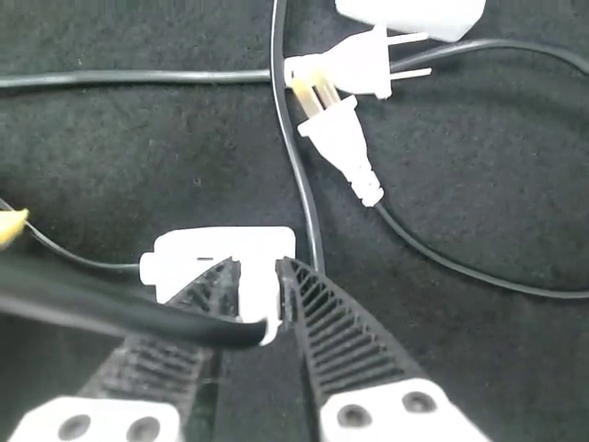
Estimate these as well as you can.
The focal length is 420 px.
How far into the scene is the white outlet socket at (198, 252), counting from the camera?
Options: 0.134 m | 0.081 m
0.134 m
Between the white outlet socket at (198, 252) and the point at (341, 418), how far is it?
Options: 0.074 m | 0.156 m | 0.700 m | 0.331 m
0.074 m
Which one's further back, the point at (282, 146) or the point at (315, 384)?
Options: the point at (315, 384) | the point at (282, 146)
the point at (282, 146)
